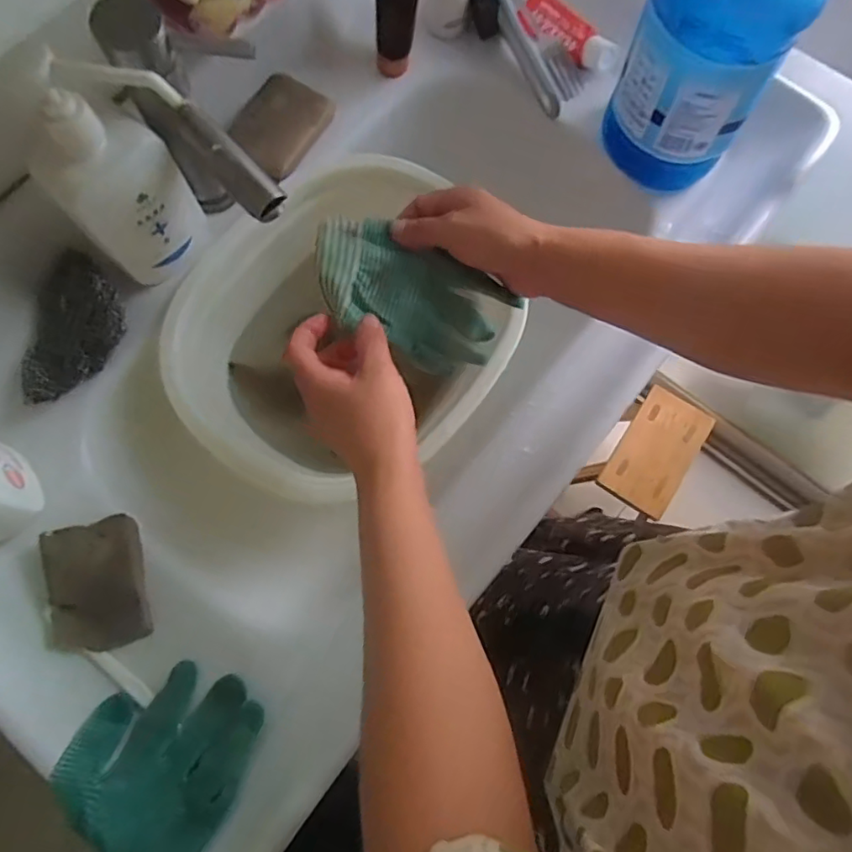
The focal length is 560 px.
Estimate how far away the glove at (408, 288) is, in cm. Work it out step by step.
Endpoints: (315, 245), (495, 344)
Real span ≈ 15.4 cm
Span in pixels = √((495 − 315)² + (344 − 245)²) = 205 px
Depth = focal length × real span ÷ span in pixels = 560 × 15.4 ÷ 205 = 42.1 cm
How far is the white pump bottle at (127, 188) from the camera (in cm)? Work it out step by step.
Endpoints: (142, 70), (144, 286)
Real span ≈ 15.7 cm
Span in pixels = √((144 − 142)² + (286 − 70)²) = 216 px
Depth = focal length × real span ÷ span in pixels = 560 × 15.7 ÷ 216 = 40.7 cm
